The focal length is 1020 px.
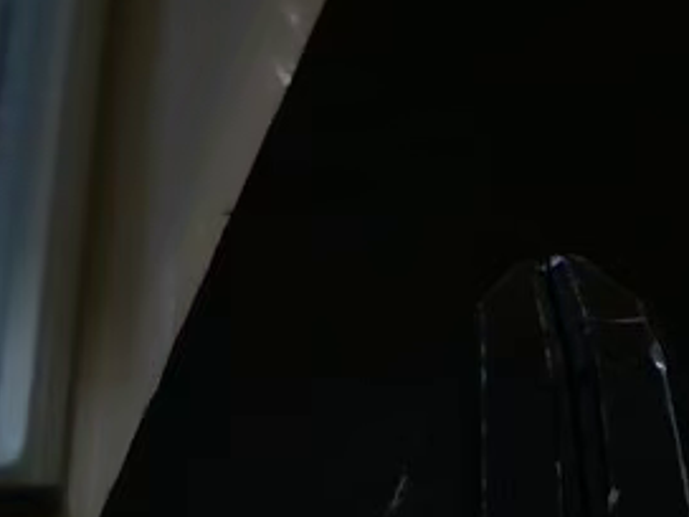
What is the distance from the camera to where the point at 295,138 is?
70.9cm

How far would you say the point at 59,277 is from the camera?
66.2 centimetres

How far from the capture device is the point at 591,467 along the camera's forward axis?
0.071 meters

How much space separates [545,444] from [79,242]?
64.0 cm

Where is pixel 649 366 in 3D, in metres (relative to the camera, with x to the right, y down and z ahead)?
(0.025, 0.009, 0.080)

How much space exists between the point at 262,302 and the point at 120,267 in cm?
10.0

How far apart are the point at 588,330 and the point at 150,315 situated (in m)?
0.632

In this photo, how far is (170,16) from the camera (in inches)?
29.23

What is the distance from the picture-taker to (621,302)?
0.086 m

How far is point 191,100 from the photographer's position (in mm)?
726

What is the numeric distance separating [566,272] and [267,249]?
1.989 ft

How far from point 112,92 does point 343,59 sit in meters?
0.164

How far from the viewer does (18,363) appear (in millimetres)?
629

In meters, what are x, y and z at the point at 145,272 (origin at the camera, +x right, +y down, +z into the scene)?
(-0.131, 0.008, 0.704)

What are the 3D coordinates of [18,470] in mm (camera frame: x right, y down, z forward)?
(-185, 121, 623)

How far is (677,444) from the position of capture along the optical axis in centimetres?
7.5

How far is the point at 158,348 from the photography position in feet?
2.271
